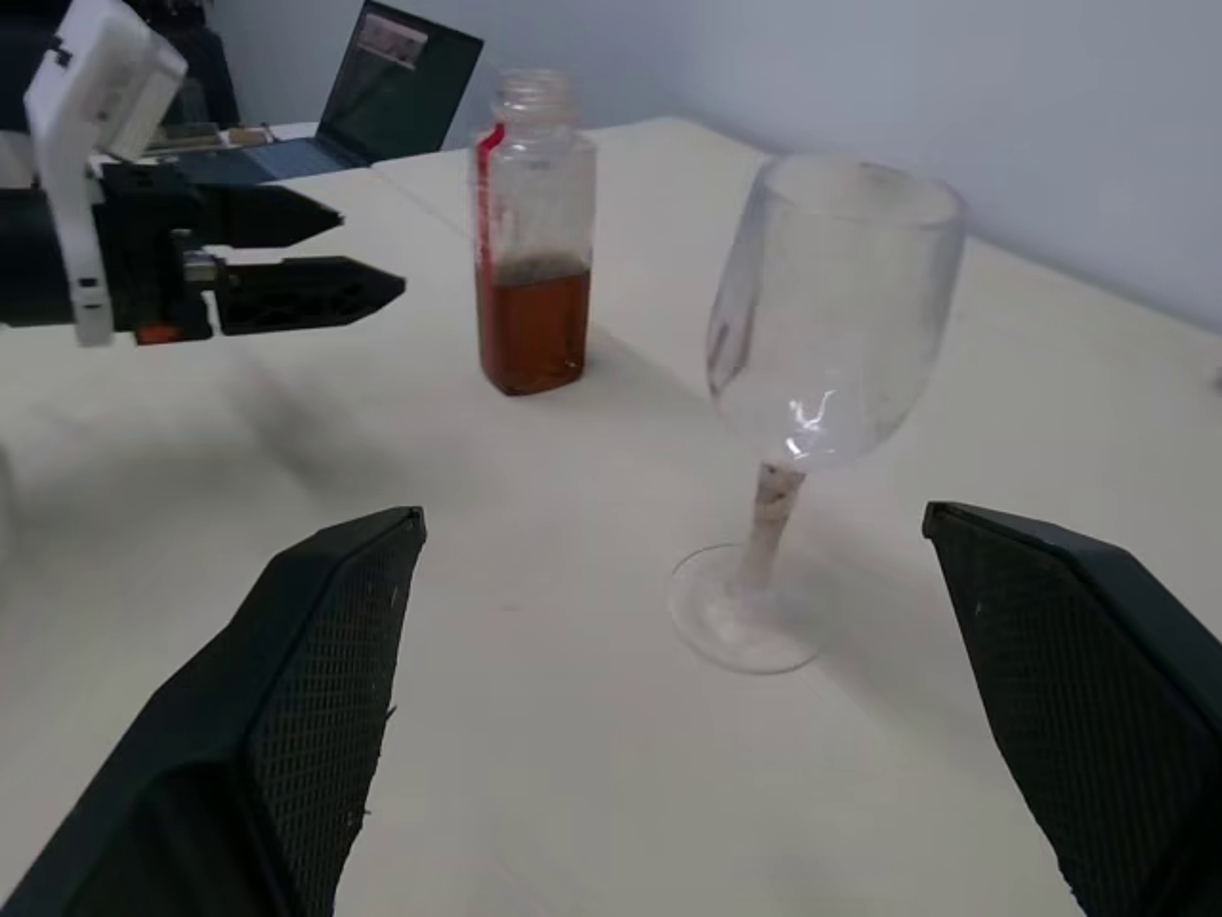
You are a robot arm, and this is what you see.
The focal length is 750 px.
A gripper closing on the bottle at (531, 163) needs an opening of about 5.6 centimetres.
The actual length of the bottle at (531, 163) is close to 15.5 centimetres.
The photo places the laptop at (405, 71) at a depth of 102.9 centimetres.
